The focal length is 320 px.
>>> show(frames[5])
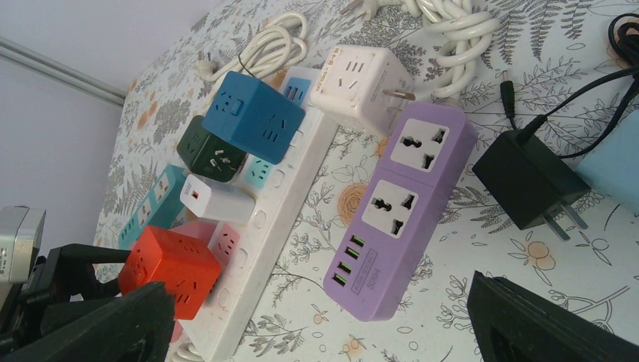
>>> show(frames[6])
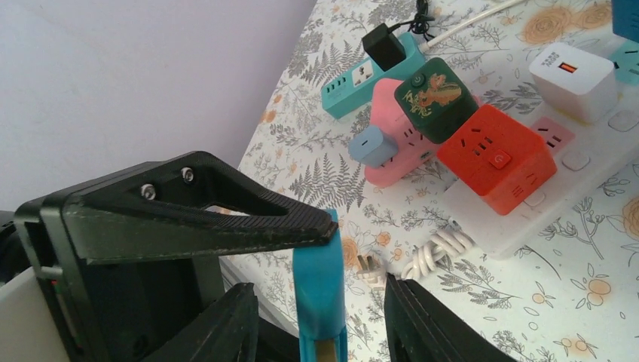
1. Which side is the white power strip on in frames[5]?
left
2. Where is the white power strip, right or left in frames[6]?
right
